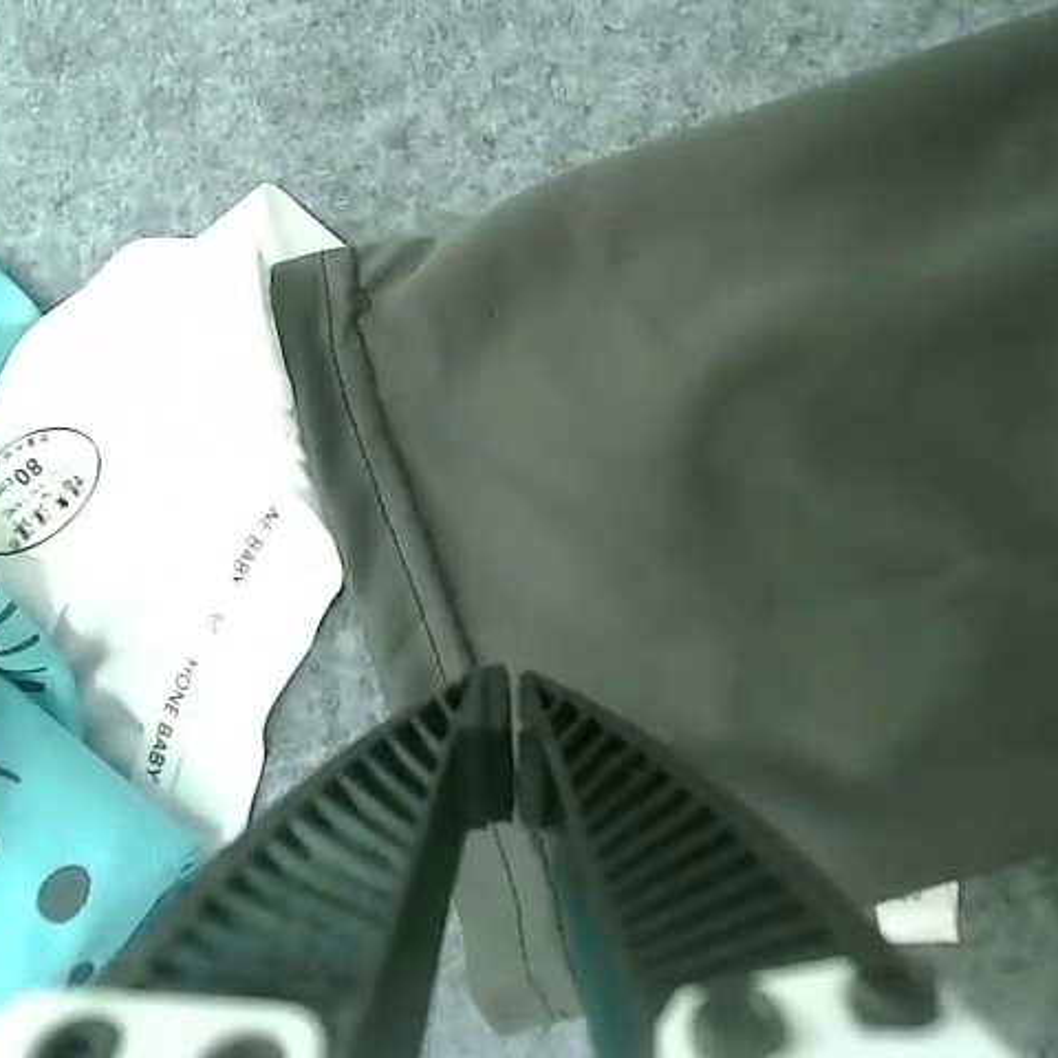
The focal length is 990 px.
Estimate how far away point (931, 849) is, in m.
0.196
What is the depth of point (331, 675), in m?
0.218
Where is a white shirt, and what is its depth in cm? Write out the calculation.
Position in the image: (153, 532)
Endpoints: (81, 686), (280, 191)
Apparent size = sqrt((280 - 81)^2 + (686 - 191)^2) = 534 px
Physical size ≈ 11.9 cm
Depth = focal length * physical size / apparent size = 990 * 11.9 / 534 = 22.1 cm
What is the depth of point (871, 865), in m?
0.197
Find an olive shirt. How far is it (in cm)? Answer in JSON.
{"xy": [790, 441], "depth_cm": 20.7}
